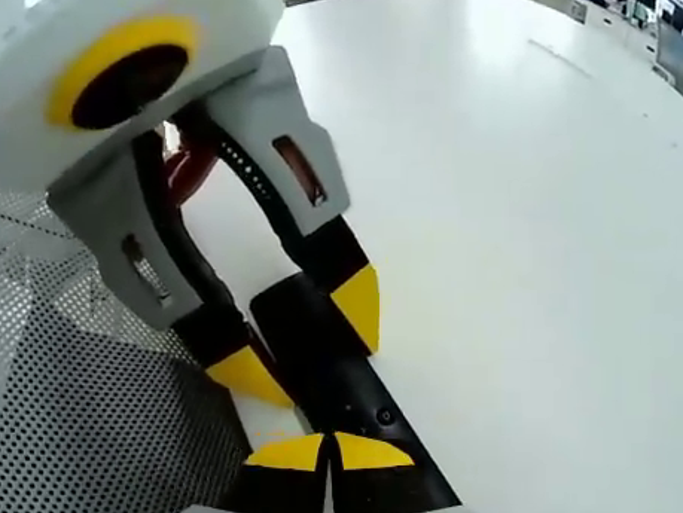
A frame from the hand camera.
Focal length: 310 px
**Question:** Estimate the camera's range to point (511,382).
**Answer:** Close to 138 millimetres.

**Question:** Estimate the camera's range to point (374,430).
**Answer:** Close to 137 millimetres.

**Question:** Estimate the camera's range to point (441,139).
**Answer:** Close to 233 millimetres.

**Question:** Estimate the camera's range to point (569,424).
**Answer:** Close to 122 millimetres.

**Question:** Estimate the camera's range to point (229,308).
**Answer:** Close to 129 millimetres.

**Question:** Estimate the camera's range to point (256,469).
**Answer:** Close to 80 millimetres.

